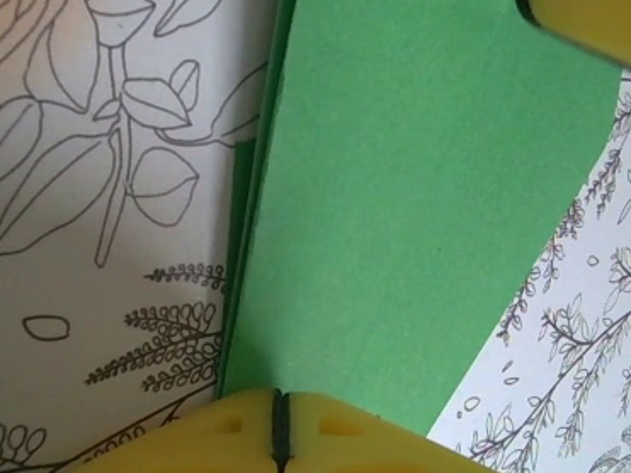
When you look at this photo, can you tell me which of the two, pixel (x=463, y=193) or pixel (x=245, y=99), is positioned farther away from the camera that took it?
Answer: pixel (x=463, y=193)
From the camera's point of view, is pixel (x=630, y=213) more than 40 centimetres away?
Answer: no
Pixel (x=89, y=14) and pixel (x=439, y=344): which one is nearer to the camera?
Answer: pixel (x=89, y=14)
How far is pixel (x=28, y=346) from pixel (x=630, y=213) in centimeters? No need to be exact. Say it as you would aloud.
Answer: fifteen centimetres
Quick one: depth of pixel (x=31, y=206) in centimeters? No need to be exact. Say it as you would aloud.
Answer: seven centimetres
